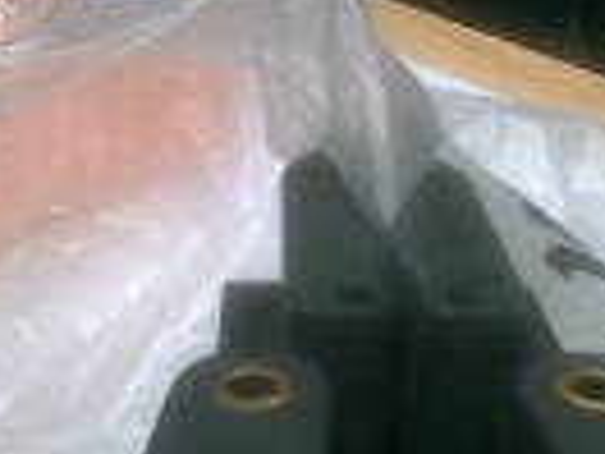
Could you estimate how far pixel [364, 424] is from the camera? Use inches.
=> approximately 3.2 inches
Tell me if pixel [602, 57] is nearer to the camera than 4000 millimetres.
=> yes
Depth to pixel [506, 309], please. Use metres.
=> approximately 0.079 metres
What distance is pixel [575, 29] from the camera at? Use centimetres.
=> approximately 186.7 centimetres
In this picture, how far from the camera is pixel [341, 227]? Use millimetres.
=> approximately 95 millimetres
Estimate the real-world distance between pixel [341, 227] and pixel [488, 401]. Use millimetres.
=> approximately 24 millimetres
